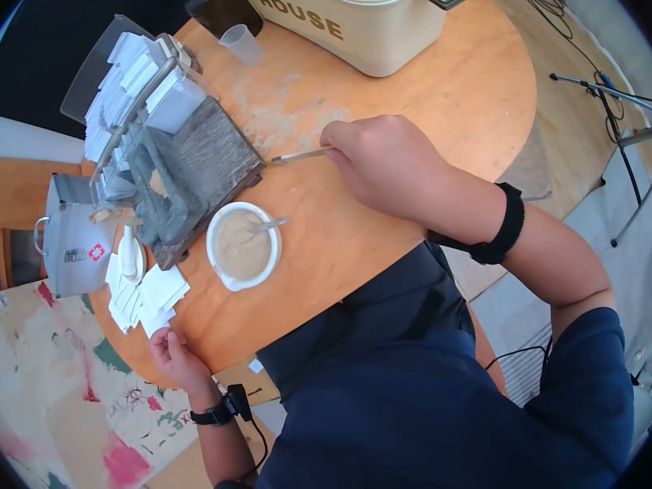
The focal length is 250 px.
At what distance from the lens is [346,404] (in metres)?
0.252

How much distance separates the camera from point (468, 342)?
0.373m

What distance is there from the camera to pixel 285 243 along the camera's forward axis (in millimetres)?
308

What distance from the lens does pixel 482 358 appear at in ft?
1.560

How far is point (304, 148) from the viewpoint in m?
0.294

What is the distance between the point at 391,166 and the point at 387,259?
0.140 m

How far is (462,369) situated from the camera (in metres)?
0.264

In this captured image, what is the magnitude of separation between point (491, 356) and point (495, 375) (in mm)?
53

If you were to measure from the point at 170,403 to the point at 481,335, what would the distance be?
1.341 metres

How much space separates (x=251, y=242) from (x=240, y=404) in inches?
11.88

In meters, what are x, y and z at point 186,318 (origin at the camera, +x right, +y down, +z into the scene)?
(-0.236, 0.127, 0.364)

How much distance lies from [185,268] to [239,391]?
0.233m

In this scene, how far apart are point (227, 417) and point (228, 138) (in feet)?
1.412

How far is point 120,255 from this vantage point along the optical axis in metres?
0.367

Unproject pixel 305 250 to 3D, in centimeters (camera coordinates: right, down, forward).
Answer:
(-2.4, 0.7, 30.3)

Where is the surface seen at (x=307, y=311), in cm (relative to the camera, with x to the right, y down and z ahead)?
(-2.3, 8.5, 30.9)

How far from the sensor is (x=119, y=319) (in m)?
0.389

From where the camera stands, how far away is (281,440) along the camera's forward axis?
0.834ft
